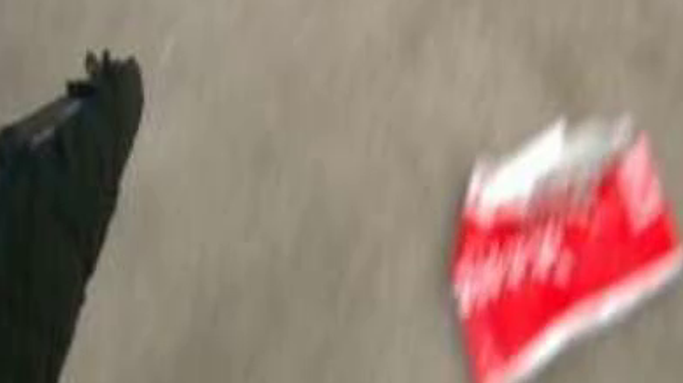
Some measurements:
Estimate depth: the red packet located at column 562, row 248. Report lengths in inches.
20.6 inches or so.
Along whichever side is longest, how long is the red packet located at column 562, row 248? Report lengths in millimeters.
I'd put the red packet located at column 562, row 248 at 157 millimeters.
